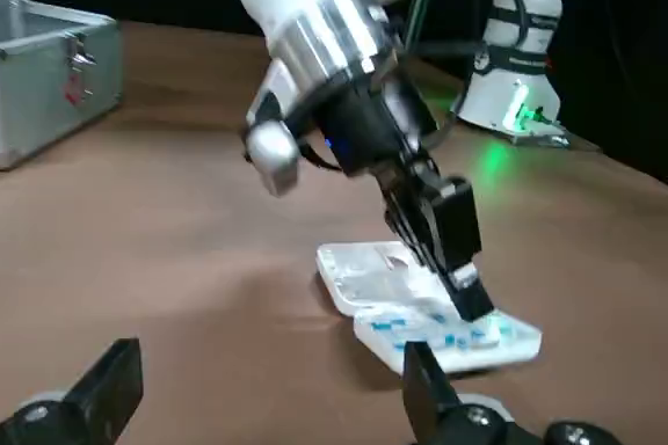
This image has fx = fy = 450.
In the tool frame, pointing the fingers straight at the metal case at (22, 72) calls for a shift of 0.261 meters left and 0.138 meters up.
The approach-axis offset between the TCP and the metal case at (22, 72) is 0.286 meters.
